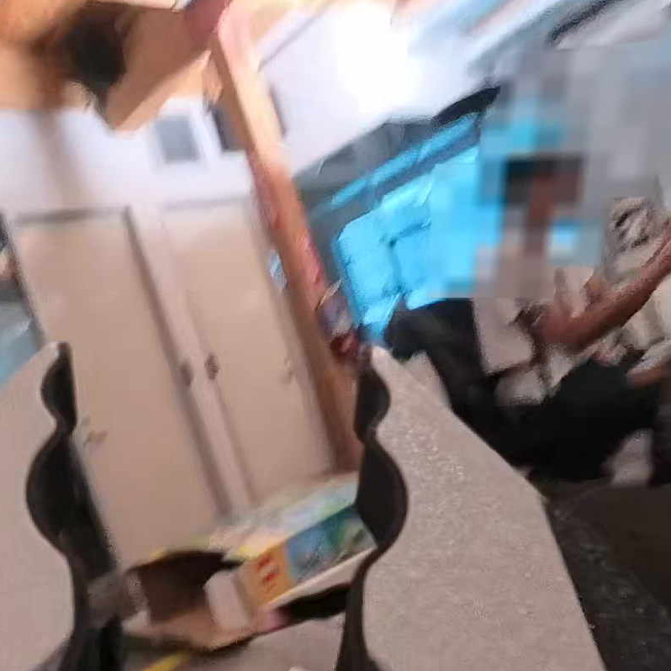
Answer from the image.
whether the surface at [367, 648] is farther from the viewer than the surface at [666, 604]
Write 1 for yes and 0 for no.
0
whether the surface at [22, 425] is farther from the viewer than the surface at [167, 359]
Write 1 for yes and 0 for no.
0
Looking at this photo, what's the depth of the surface at [114, 351] (meters)?
about 4.49 meters
Looking at this photo, what's the depth of the surface at [39, 322] (meters)?
about 4.05 meters
How far does the camera sit from the surface at [80, 488] (meters)?
about 4.00 meters
How far is the surface at [80, 488] located from the surface at [167, 359] (meters)?
about 1.18 meters
